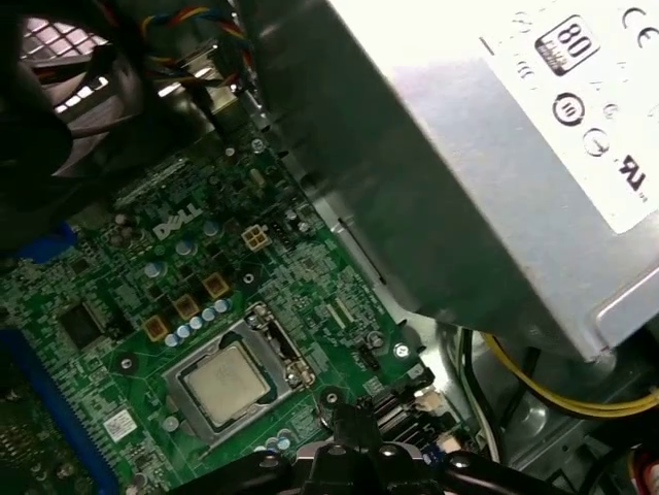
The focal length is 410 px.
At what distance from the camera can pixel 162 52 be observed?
0.164 metres

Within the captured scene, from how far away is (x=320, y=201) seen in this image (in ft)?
0.744

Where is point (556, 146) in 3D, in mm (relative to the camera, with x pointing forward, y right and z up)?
(77, 43, 20)

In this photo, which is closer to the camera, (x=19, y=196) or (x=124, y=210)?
(x=19, y=196)

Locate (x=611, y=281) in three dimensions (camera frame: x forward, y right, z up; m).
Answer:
(0.076, 0.053, -0.005)

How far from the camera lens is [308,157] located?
0.199 m

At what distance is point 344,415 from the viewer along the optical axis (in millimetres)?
141

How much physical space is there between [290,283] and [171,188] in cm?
8.1

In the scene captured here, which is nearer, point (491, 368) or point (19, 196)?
point (19, 196)

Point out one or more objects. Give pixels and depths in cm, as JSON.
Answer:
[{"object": "cpu", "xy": [223, 383], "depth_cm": 20.2}, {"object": "grey power supply box", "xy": [495, 155], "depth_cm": 7.7}]

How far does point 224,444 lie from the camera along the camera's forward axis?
0.670ft

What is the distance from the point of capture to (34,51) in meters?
0.131

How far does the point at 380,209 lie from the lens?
0.460 feet

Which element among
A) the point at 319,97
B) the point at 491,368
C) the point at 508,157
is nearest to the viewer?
the point at 508,157

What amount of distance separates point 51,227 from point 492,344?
195 millimetres

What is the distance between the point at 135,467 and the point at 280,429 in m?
0.075

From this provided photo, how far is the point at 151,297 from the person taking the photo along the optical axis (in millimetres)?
209

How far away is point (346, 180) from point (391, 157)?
2.36 inches
